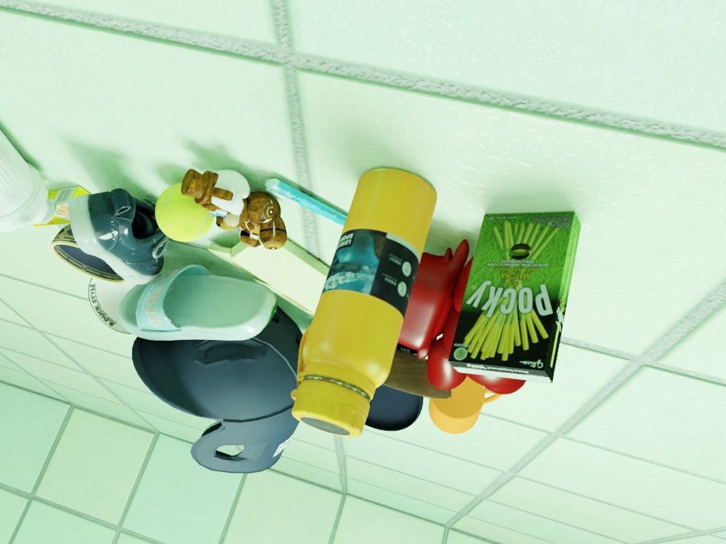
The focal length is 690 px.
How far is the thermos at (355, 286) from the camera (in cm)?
61.4
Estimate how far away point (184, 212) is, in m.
0.734
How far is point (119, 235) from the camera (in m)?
0.808
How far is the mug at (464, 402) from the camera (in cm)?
105.0
